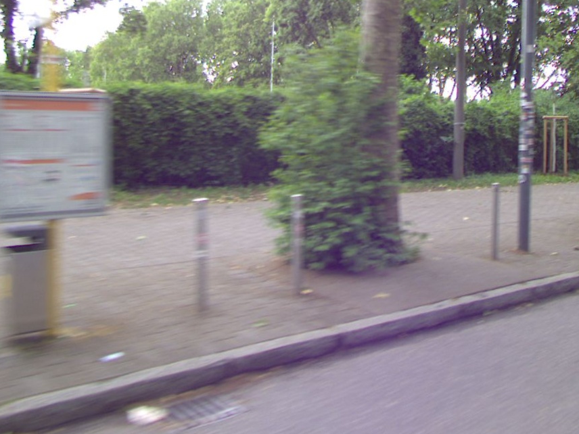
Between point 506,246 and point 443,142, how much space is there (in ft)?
36.8

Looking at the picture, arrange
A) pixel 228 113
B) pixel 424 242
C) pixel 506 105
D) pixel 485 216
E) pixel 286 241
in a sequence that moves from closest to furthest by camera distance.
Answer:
pixel 286 241 → pixel 424 242 → pixel 485 216 → pixel 228 113 → pixel 506 105

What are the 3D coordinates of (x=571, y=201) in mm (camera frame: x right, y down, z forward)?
(6214, -320, 14722)

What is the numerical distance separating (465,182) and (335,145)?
12111 mm

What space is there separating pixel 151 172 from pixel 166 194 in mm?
1592

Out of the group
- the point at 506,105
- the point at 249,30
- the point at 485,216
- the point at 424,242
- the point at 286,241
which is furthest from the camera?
the point at 249,30

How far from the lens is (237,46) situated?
70299mm

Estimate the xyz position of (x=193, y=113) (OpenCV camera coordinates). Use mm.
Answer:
(-2117, -2187, 14754)

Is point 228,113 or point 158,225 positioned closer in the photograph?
point 158,225

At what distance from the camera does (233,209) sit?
39.4 feet

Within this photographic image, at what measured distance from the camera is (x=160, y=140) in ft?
47.6

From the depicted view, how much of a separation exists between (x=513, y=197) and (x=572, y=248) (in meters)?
6.31

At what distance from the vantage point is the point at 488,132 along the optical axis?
21232mm

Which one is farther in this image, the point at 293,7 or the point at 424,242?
the point at 293,7

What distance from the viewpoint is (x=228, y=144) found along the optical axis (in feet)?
51.1

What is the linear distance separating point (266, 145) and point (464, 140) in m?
13.2

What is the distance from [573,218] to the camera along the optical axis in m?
12.0

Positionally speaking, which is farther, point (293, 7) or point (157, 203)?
point (293, 7)

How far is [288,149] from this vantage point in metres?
7.68

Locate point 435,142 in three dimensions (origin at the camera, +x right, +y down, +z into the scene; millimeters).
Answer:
(4366, -2145, 19826)

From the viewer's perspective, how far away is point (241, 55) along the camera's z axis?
231ft

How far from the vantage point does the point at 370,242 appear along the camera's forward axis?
293 inches

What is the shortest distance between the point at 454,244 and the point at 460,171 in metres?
10.9
